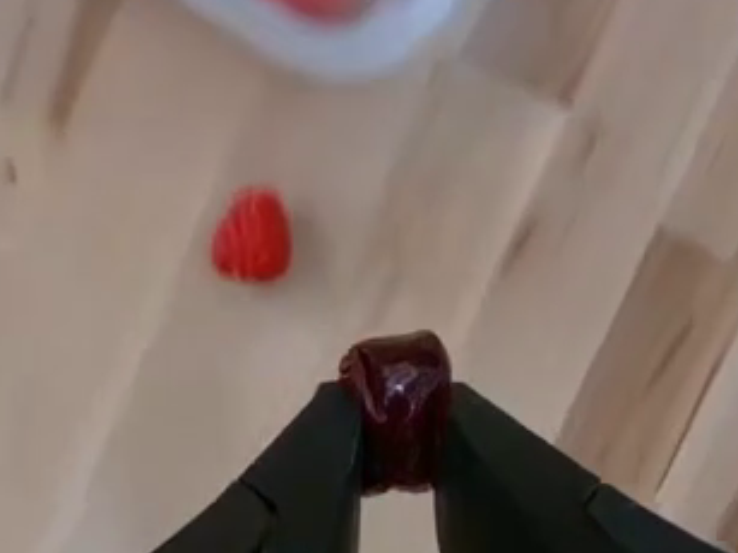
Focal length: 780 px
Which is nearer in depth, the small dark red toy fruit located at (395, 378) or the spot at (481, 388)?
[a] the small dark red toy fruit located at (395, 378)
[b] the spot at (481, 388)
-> a
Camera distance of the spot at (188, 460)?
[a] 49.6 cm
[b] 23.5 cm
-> b
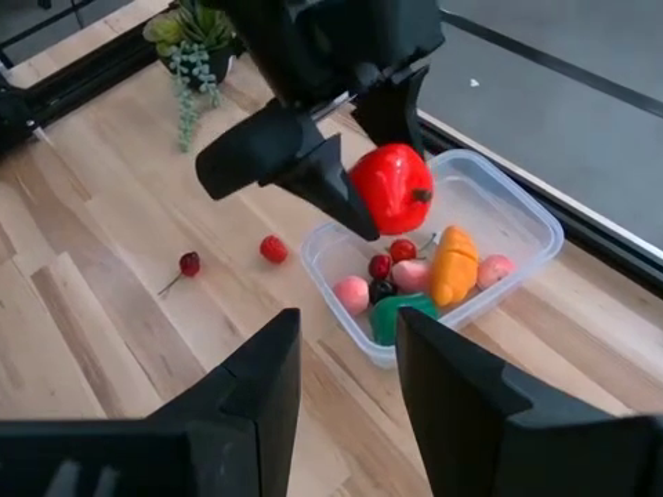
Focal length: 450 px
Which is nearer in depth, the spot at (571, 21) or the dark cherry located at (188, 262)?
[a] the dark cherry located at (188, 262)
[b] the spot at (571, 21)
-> a
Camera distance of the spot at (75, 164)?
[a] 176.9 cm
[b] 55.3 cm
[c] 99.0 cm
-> b
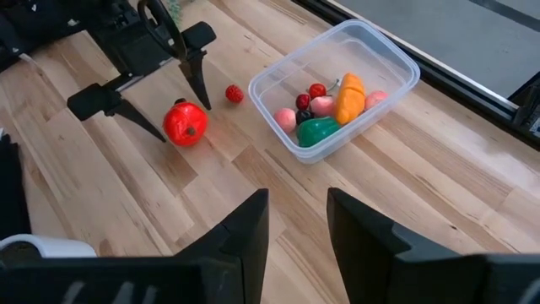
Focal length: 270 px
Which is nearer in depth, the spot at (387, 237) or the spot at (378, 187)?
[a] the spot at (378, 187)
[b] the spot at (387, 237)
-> b
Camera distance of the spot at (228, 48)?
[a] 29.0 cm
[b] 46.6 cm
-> b
